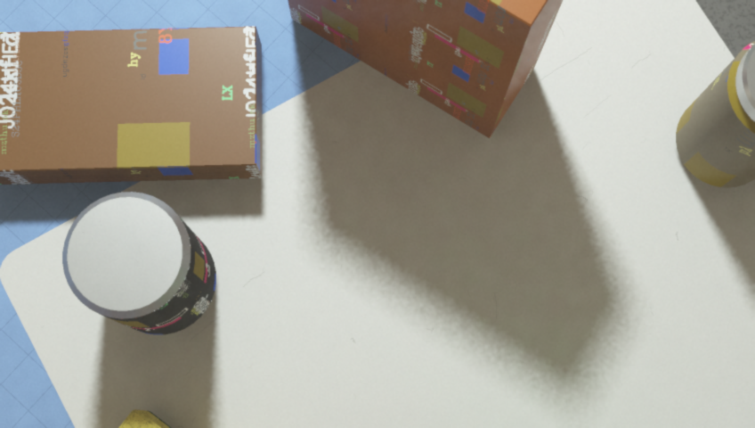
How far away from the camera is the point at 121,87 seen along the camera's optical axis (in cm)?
71.4

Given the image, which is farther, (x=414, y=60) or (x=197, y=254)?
(x=414, y=60)

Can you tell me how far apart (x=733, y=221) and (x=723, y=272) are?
0.04 meters

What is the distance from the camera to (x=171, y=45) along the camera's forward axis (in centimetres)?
72.0

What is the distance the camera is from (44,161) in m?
0.70

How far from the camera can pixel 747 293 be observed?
0.72m

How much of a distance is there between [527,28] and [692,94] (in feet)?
0.82

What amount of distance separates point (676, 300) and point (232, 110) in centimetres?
32.1

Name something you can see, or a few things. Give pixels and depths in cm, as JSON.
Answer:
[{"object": "can", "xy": [139, 264], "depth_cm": 61.7}]

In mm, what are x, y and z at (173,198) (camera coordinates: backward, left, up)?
(-737, 140, 11)

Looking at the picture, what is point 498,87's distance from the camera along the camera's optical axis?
0.65 meters

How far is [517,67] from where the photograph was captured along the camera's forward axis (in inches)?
24.07

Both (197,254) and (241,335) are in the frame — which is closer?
(197,254)

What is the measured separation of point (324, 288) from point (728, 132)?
0.907ft

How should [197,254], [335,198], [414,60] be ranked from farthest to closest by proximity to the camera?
1. [335,198]
2. [414,60]
3. [197,254]

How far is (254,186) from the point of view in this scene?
2.425ft

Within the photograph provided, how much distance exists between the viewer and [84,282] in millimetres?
615

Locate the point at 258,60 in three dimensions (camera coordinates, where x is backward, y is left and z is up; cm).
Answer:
(-73.4, 8.1, 10.4)
